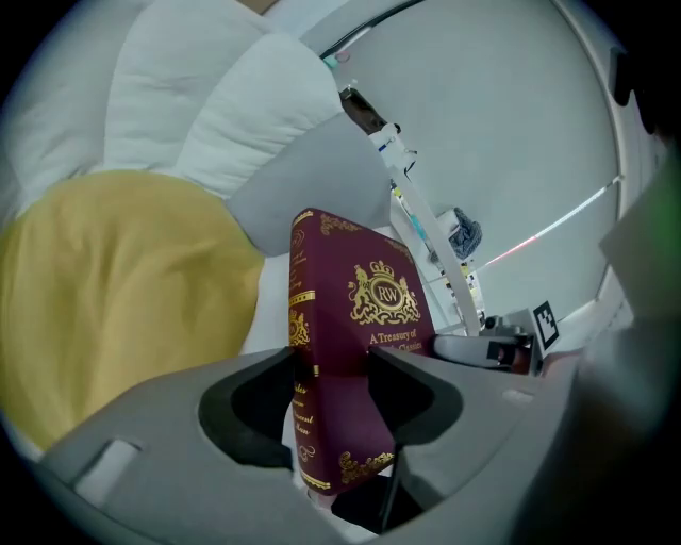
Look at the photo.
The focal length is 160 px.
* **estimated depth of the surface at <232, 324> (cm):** 16.5
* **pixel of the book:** <362, 320>
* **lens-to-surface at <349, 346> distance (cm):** 10.1
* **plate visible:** No.
